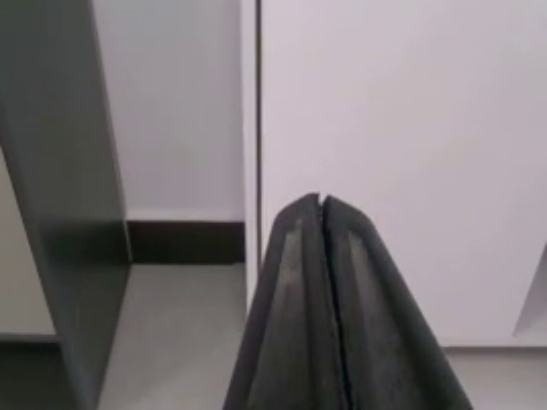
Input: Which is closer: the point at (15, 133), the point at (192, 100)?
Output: Going with the point at (15, 133).
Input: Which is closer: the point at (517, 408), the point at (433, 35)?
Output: Going with the point at (433, 35).
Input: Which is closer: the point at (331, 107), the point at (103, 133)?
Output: Going with the point at (331, 107).
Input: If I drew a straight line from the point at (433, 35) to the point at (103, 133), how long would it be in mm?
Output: Around 397 mm, point to point.
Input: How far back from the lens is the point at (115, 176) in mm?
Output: That's 757 mm.
